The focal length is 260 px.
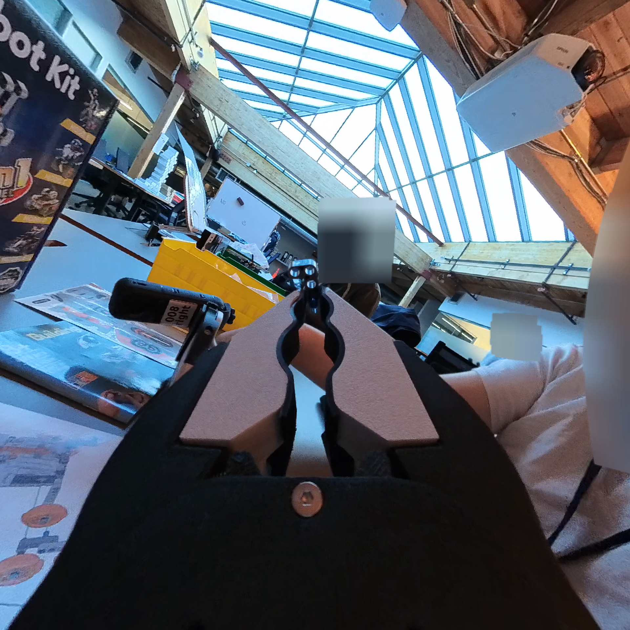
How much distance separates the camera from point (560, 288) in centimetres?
452.7

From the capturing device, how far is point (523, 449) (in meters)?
0.36

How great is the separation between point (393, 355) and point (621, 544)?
375mm

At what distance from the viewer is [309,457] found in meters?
0.32

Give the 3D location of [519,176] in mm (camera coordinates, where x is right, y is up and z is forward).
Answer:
(3692, 2503, 4762)

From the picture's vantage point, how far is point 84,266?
0.43 metres

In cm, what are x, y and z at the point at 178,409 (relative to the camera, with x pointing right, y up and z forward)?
(-3.7, -2.6, 7.2)

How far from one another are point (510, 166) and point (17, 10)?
20.941ft

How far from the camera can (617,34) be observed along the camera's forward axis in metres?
1.84

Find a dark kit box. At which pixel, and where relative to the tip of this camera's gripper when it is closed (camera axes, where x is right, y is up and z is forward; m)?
[37, 143], offset (-0.213, 0.118, 0.051)

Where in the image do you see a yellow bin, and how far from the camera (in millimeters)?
[204, 279], 495 millimeters

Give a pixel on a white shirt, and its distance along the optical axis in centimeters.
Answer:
(545, 426), 35.3 centimeters

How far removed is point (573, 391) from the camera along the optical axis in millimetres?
352

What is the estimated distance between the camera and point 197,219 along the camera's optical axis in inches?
49.27

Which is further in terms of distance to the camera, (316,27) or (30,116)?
(316,27)

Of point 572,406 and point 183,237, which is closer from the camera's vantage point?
point 572,406

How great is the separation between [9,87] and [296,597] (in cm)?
29.5

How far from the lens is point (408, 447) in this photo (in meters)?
0.06

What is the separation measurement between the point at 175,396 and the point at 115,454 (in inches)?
0.70

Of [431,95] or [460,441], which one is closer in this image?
[460,441]

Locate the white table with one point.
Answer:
(85, 252)
